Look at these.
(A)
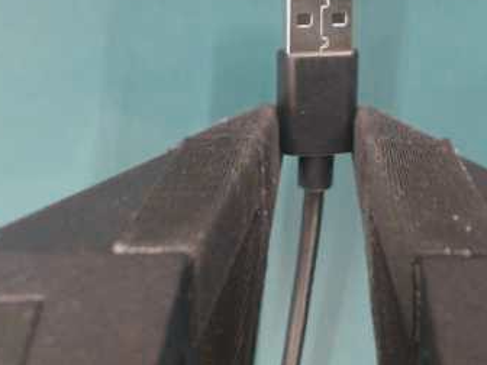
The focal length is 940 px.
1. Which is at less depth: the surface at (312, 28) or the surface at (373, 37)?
In the depth comparison of the surface at (312, 28) and the surface at (373, 37), the closer one is the surface at (312, 28).
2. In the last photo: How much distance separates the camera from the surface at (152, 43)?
By my estimate, the surface at (152, 43) is 23.2 centimetres from the camera.
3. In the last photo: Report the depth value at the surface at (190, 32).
From where the picture was taken, the surface at (190, 32) is about 23.3 centimetres away.
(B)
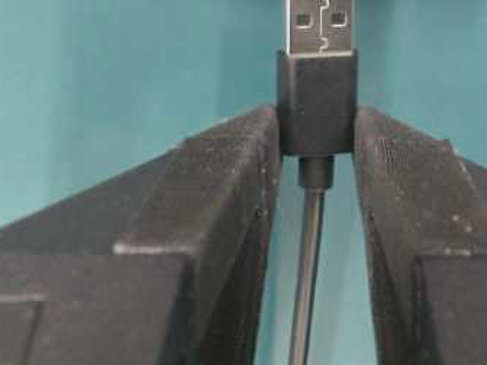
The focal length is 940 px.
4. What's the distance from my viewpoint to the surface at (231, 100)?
The camera is separated from the surface at (231, 100) by 17.9 centimetres.
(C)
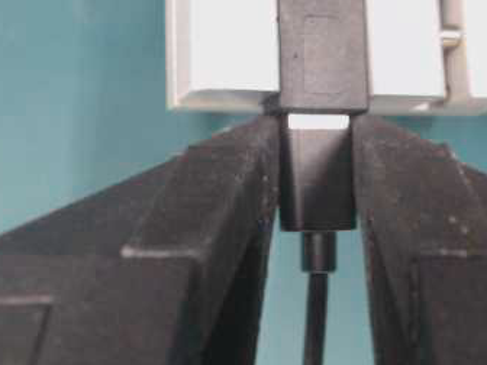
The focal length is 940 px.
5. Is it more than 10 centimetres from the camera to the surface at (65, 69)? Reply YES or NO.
YES
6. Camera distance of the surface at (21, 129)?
From the lens, the surface at (21, 129) is about 16.9 centimetres away.
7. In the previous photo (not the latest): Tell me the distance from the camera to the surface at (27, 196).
Measured from the camera, the surface at (27, 196) is 17.4 centimetres away.
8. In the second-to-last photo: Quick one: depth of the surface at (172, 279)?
From the lens, the surface at (172, 279) is about 8.3 centimetres away.
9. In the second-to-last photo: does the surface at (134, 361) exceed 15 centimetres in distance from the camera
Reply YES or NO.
NO
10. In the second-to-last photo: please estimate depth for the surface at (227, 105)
The photo places the surface at (227, 105) at a depth of 17.9 centimetres.
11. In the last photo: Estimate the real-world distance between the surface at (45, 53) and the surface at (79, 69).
The 3D distance between the surface at (45, 53) and the surface at (79, 69) comes to 0.6 centimetres.
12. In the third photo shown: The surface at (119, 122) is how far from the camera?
By my estimate, the surface at (119, 122) is 17.2 centimetres from the camera.
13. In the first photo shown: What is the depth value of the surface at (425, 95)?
Looking through the camera, the surface at (425, 95) is about 25.0 centimetres away.
